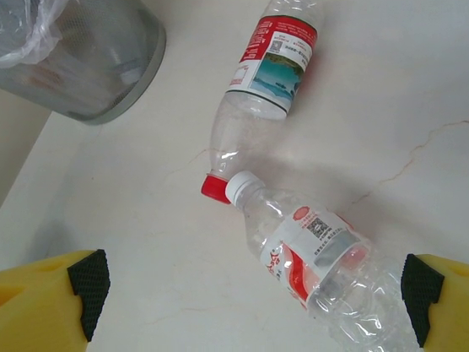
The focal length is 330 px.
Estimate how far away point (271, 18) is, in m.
0.333
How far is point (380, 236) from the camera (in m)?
0.258
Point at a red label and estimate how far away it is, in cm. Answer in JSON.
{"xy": [270, 24], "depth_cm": 33.0}
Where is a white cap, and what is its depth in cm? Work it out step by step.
Position in the image: (245, 178)
Edges: (227, 197), (255, 176)
Size in pixels = sqrt((255 - 227)^2 + (197 - 176)^2) = 35 px
Real size ≈ 3.1 cm
Depth = focal length * real size / size in pixels = 330 * 3.1 / 35 = 29.2 cm
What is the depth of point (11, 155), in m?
0.651
